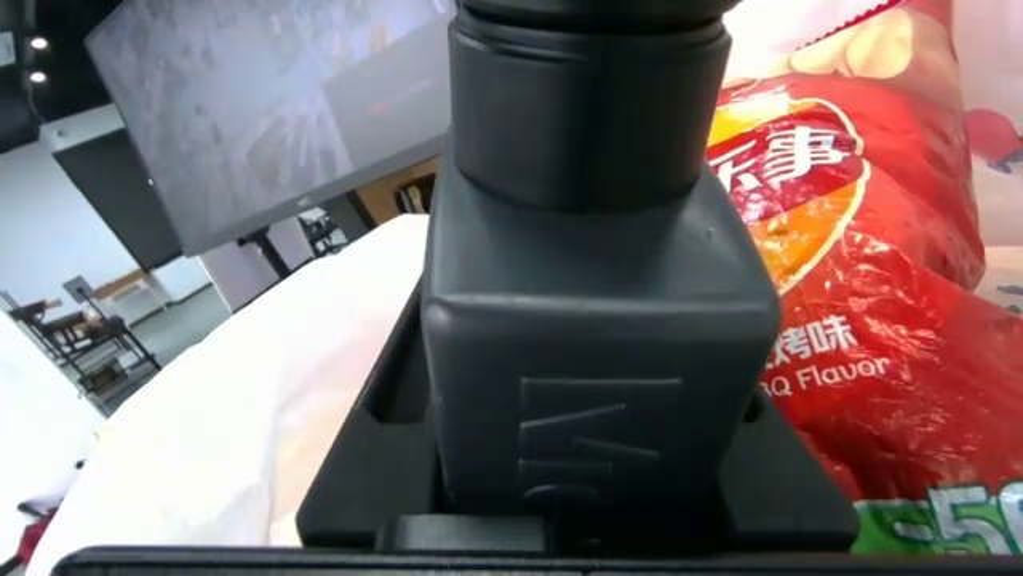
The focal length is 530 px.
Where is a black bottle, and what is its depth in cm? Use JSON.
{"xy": [601, 317], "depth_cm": 5.5}
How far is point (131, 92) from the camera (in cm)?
60.1
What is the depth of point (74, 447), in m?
2.173
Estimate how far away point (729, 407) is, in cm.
6.2
